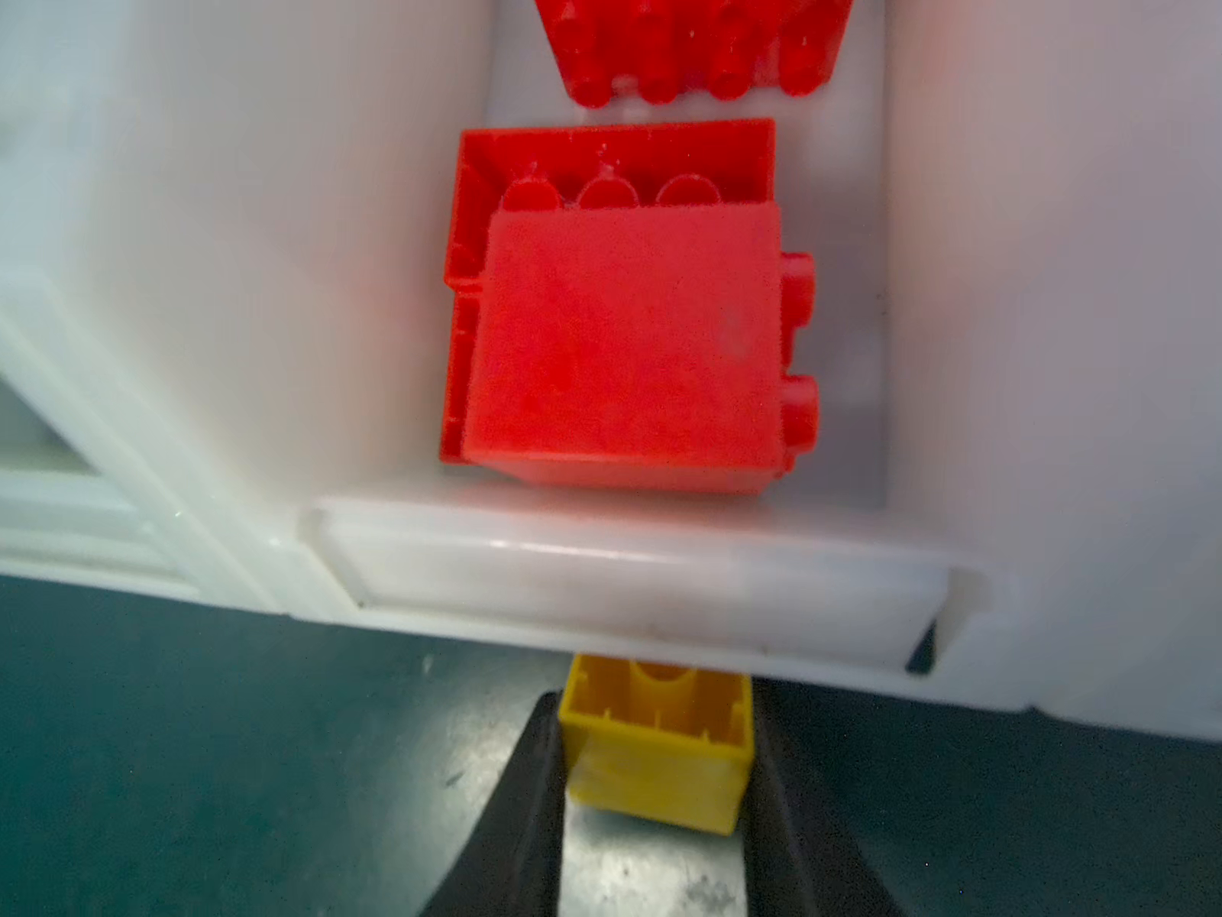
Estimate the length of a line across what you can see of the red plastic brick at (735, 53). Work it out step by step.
Real size ≈ 6.1 cm
Opposite edges: (554, 53), (837, 53)
Apparent size = 837 - 554 = 283 px
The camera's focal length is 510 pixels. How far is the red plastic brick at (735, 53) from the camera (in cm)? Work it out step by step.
Distance from the camera = focal length * real size / apparent size = 510 * 6.1 / 283 = 11.0 cm
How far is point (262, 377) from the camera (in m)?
0.068
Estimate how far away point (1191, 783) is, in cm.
9.7
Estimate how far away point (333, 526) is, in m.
0.076
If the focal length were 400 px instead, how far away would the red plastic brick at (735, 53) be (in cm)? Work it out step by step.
Distance from the camera = focal length * real size / apparent size = 400 * 6.1 / 283 = 8.6 cm
